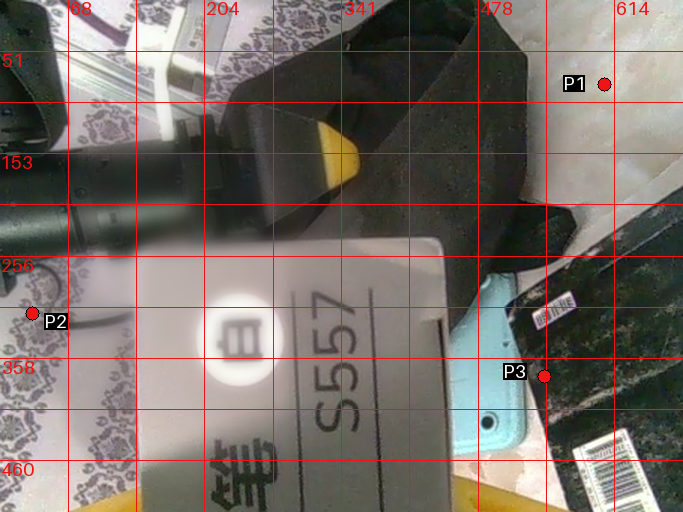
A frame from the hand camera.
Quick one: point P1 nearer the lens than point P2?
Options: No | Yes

Yes

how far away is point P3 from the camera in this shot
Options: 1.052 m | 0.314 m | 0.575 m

0.314 m

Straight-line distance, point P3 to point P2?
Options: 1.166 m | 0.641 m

0.641 m

